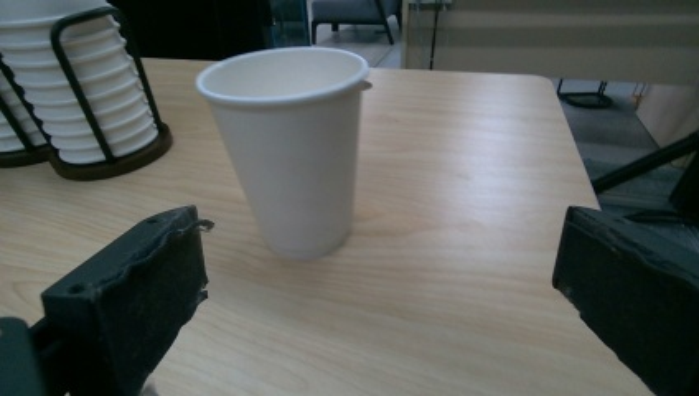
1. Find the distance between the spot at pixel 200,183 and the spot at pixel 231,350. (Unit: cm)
16.6 centimeters
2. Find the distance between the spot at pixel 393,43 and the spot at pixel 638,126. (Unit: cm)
212.4 centimeters
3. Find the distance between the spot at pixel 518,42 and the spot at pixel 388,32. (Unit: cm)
216.4 centimeters
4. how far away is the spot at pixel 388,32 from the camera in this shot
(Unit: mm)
3328 millimeters
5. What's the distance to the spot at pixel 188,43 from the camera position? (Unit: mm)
1442 millimeters
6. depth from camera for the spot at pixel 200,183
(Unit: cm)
30.2 centimeters
